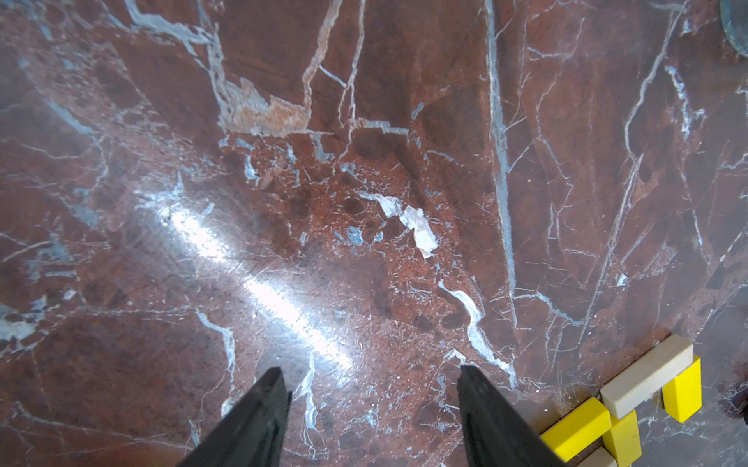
What advance is still needed to bring the fingertips level with the yellow building block at pixel column 621, row 441? [centimetres] Reply in plain English.

Approx. 8.1 cm.

In order to align with the yellow building block at pixel column 621, row 441, should the arm translate left or right? Reply in plain English.

For the yellow building block at pixel column 621, row 441, it's right.

